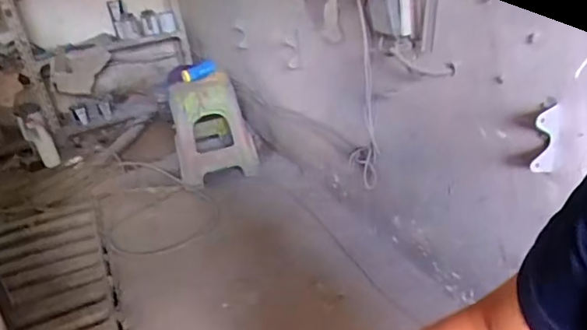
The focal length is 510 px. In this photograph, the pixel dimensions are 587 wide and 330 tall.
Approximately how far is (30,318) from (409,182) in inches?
61.15

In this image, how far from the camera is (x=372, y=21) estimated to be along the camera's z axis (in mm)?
1428

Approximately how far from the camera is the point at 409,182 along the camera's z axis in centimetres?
156.1

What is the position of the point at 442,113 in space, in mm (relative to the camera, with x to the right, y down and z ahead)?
(389, -135, 1328)

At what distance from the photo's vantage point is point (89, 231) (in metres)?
2.60

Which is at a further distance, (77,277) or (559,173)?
(77,277)

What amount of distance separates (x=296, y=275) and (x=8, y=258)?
145.5 centimetres

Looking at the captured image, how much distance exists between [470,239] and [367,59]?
0.61 m

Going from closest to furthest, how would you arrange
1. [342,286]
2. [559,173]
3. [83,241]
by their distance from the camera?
1. [559,173]
2. [342,286]
3. [83,241]

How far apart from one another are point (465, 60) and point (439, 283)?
30.43 inches

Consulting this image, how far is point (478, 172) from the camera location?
4.540ft

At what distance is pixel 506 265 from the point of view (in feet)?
4.61

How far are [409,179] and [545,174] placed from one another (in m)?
0.52

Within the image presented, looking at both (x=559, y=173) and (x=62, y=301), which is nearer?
(x=559, y=173)

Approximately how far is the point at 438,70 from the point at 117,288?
1.44 m

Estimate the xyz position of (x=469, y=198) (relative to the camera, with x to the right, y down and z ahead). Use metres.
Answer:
(0.492, 0.093, 1.427)

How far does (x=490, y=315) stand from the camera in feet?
1.27

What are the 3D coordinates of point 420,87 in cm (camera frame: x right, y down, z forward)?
(33.1, -20.2, 132.5)

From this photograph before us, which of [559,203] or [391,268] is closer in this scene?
[559,203]

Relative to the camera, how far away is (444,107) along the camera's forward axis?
4.280 feet

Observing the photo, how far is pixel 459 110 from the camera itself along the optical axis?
4.313ft

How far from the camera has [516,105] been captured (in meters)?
1.12

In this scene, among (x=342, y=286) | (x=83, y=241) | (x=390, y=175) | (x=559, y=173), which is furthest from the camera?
(x=83, y=241)
